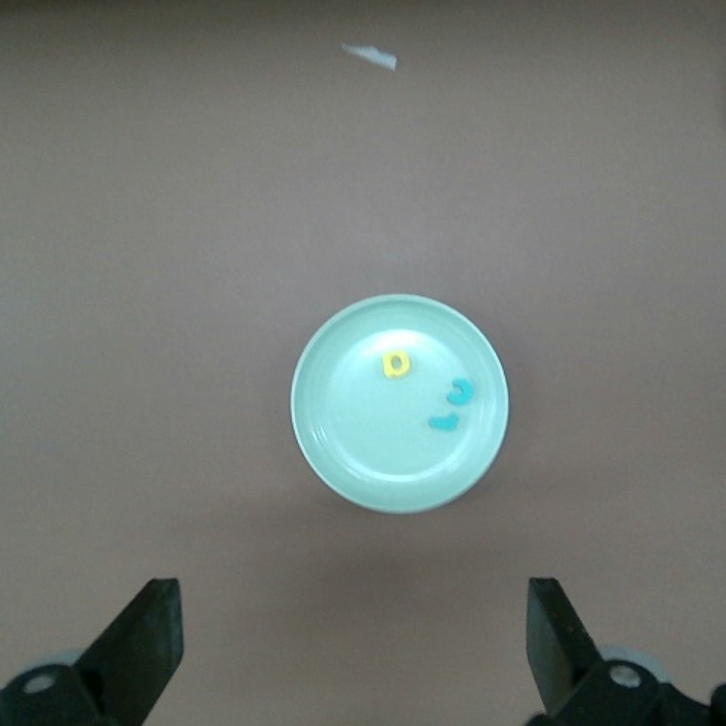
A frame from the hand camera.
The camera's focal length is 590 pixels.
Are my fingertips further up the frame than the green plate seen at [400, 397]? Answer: no
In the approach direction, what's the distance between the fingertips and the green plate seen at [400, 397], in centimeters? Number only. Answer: 39.0
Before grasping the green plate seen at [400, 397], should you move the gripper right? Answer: yes
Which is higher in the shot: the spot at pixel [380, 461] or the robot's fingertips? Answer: the spot at pixel [380, 461]
